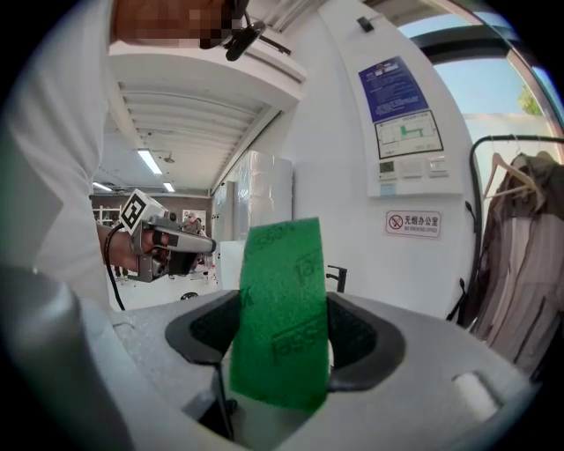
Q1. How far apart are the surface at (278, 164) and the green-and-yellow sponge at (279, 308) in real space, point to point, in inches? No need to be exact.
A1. 41

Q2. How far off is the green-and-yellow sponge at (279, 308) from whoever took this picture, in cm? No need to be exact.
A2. 10

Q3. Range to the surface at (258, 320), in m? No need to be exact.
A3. 0.10

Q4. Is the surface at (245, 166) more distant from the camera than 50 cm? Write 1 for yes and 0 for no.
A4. 1

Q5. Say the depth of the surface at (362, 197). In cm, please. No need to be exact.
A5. 66

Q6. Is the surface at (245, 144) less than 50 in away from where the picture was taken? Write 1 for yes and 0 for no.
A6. 0

